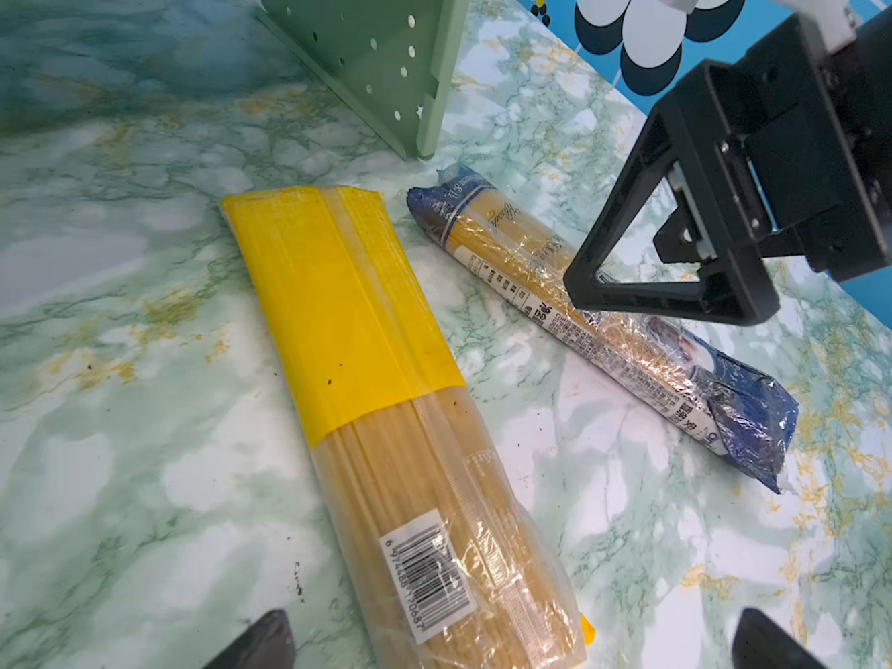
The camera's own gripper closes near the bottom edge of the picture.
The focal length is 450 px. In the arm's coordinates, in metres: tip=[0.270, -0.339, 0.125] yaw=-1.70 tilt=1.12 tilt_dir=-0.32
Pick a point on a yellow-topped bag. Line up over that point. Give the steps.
Yellow-topped bag: pixel (462, 588)
Going straight down, the gripper lands at: (420, 668)
Error right in the picture ~ 0.012 m
Error up in the picture ~ 0.024 m
Picture right, in the arm's axes = (cos(yaw), sin(yaw)) = (cos(-1.70), sin(-1.70)) = (-0.129, -0.992)
Picture up, in the arm's axes = (-sin(yaw), cos(yaw)) = (0.992, -0.129)
Move = error right * picture right + error up * picture up = 0.012 * (-0.129, -0.992) + 0.024 * (0.992, -0.129) = (0.022, -0.015) m
Goal = tip + move = (0.270, -0.339) + (0.022, -0.015) = (0.292, -0.354) m
Length of the move = sqrt(0.022**2 + (-0.015)**2) = 0.027 m
Lined up already (within 0.02 m)? 0.027 >= 0.02, so no
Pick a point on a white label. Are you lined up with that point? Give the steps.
White label: pixel (686, 412)
Going straight down, the gripper lands at: (420, 668)
Error right in the picture ~ 0.155 m
Error up in the picture ~ 0.132 m
Picture right, in the arm's axes = (cos(yaw), sin(yaw)) = (cos(-1.70), sin(-1.70)) = (-0.129, -0.992)
Picture up, in the arm's axes = (-sin(yaw), cos(yaw)) = (0.992, -0.129)
Move = error right * picture right + error up * picture up = 0.155 * (-0.129, -0.992) + 0.132 * (0.992, -0.129) = (0.111, -0.171) m
Goal = tip + move = (0.270, -0.339) + (0.111, -0.171) = (0.381, -0.510) m
Length of the move = sqrt(0.111**2 + (-0.171)**2) = 0.204 m
Lined up (within 0.02 m)? 0.204 >= 0.02, so no
